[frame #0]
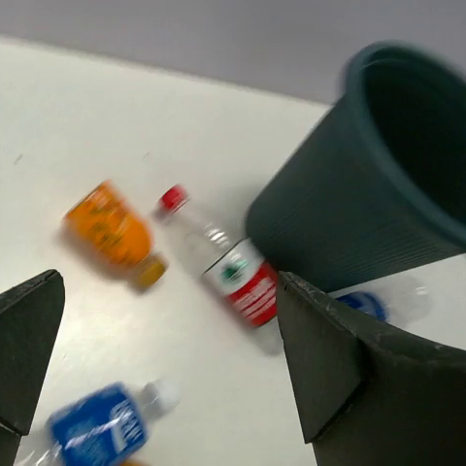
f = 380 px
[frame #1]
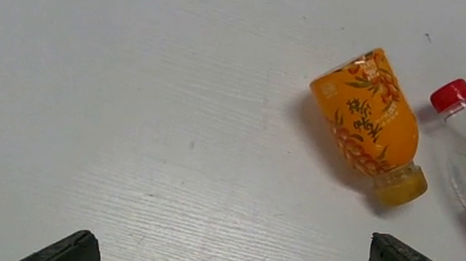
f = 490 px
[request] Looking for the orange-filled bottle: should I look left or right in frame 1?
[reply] Right.
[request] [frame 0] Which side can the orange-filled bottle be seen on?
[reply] Left.
